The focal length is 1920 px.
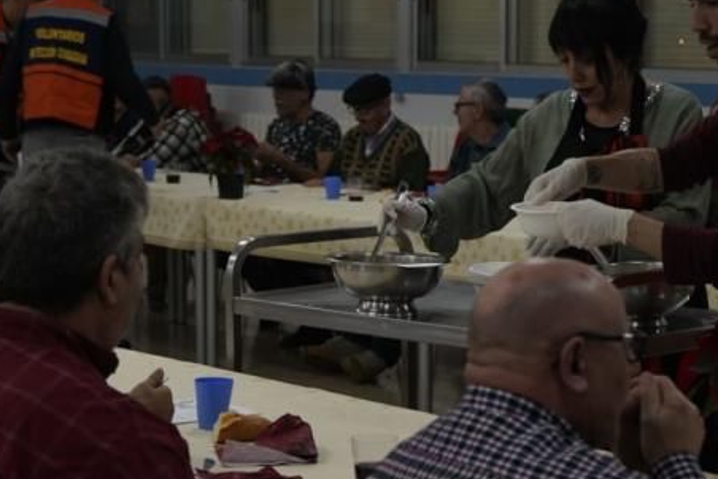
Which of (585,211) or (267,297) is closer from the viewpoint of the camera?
(585,211)

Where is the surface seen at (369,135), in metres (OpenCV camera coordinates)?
(0.05, -0.46, 8.42)

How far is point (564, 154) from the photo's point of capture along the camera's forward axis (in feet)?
13.4

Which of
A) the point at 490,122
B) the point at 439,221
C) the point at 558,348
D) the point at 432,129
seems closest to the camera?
the point at 558,348

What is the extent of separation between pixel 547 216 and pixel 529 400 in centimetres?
167

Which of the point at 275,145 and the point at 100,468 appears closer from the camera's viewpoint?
the point at 100,468

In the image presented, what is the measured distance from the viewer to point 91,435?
230cm

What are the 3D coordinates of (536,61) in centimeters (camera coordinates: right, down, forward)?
(94, -95, 1016)

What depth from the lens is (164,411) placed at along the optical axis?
9.53 ft

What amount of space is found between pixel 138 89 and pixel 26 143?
0.51 m

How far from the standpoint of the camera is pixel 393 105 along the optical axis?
10909 mm

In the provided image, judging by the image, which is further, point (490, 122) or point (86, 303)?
point (490, 122)

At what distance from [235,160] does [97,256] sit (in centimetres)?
535

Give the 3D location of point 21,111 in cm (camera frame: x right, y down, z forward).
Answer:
(-137, -52, 787)

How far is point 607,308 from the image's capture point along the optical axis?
6.92 ft

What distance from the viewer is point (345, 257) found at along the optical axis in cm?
420

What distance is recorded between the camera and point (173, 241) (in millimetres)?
7330

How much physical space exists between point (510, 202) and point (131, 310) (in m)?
1.87

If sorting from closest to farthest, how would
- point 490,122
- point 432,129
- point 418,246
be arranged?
point 418,246 → point 490,122 → point 432,129

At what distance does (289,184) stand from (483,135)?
83 cm

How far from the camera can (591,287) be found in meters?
2.11

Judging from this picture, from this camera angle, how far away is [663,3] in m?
9.52

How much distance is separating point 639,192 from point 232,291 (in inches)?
52.7
